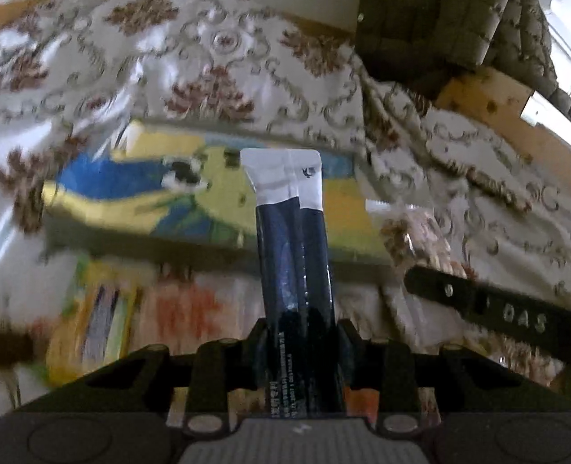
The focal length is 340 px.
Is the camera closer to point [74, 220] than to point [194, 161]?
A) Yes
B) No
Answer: A
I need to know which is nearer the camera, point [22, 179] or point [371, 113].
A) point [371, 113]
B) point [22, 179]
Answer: B
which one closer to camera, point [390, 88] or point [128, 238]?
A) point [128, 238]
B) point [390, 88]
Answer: A
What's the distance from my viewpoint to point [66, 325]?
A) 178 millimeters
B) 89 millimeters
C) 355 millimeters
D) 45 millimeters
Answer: A
